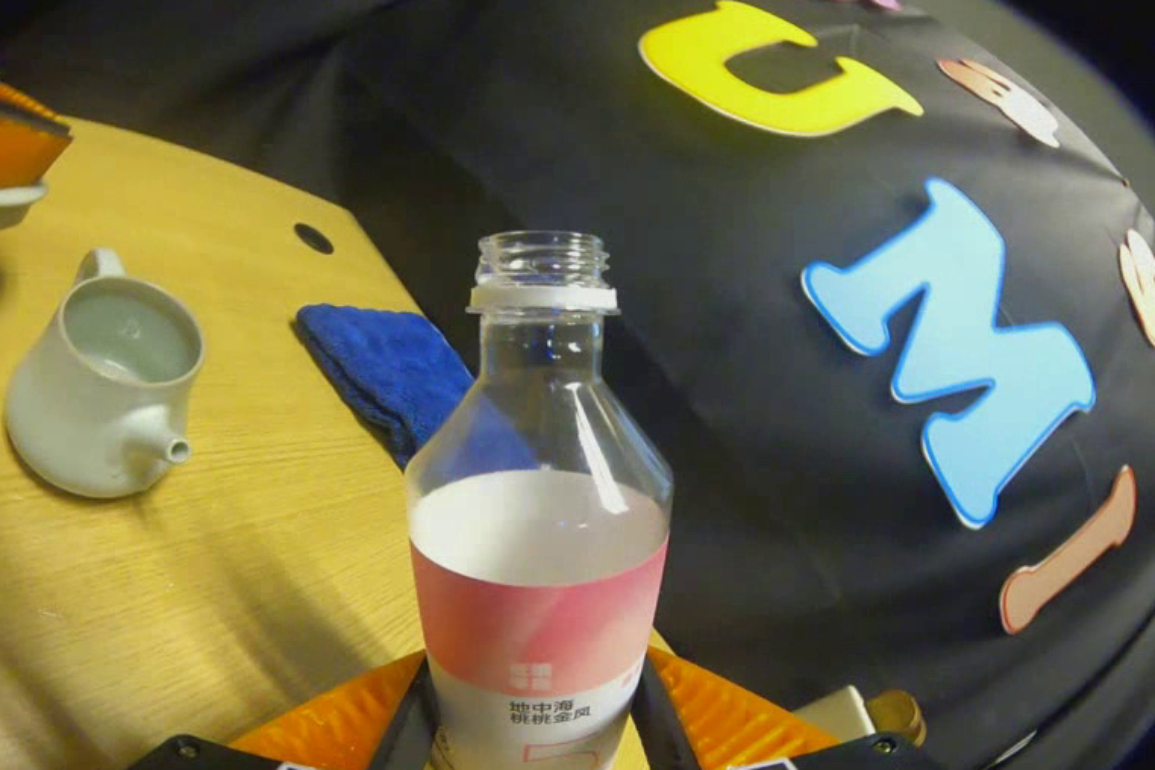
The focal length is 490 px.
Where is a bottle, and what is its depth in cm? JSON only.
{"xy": [537, 475], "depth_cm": 8.5}
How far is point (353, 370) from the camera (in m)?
0.337
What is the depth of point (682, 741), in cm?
8.1
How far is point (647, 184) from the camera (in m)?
0.435
